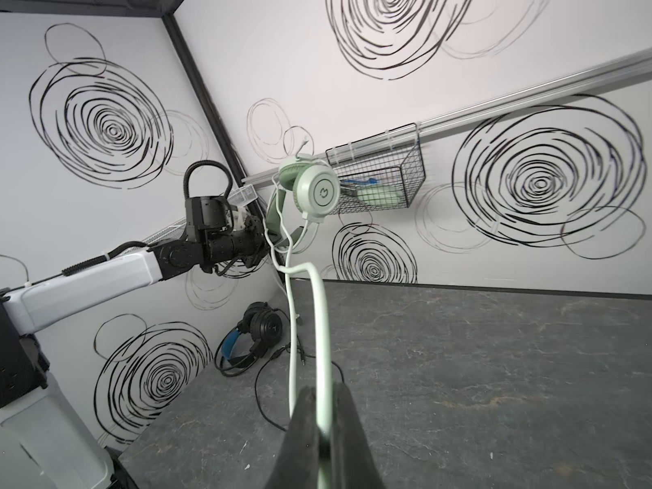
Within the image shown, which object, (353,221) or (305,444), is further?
(353,221)

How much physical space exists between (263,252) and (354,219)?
0.38 meters

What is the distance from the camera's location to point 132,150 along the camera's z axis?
778 millimetres

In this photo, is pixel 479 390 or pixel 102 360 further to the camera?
pixel 102 360

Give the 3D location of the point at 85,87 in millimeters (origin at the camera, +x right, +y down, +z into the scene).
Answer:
(-626, -382, 699)

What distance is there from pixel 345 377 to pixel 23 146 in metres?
0.88

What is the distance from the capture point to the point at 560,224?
60.5 cm

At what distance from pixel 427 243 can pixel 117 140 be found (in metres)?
0.92

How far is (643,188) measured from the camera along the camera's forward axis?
0.51 m

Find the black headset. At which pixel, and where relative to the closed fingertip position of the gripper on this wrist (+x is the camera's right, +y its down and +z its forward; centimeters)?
(255, 334), offset (-20.0, 19.1, 68.1)

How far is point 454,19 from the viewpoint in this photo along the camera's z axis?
0.53 meters

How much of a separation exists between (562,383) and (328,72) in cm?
79.0

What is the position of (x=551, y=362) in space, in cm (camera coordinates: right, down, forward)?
(41.7, 20.4, 51.0)

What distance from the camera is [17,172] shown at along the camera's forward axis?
59.7 centimetres

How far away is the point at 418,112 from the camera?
640mm

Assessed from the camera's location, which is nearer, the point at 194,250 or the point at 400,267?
the point at 194,250

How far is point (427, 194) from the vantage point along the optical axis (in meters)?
0.73

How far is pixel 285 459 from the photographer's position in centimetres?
6.2
